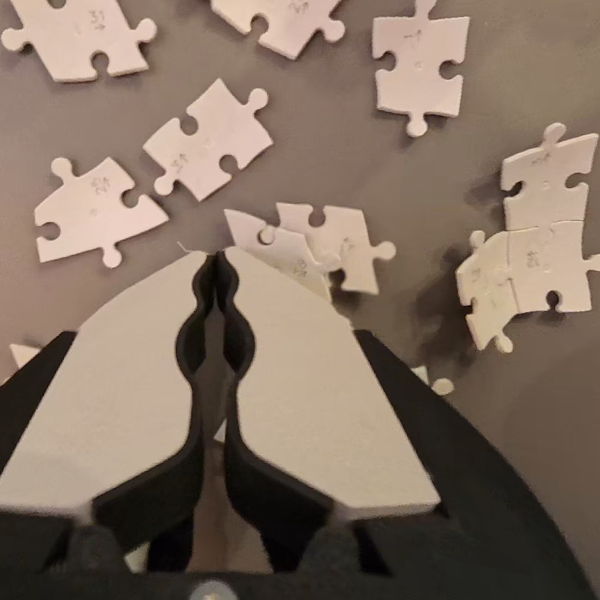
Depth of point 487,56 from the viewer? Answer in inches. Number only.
6.0
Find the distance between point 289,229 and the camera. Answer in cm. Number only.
14.6
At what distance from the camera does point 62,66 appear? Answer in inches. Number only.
4.7
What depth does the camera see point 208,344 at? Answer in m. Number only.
0.150
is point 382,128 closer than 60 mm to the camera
no
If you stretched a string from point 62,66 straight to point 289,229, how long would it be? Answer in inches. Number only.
3.2
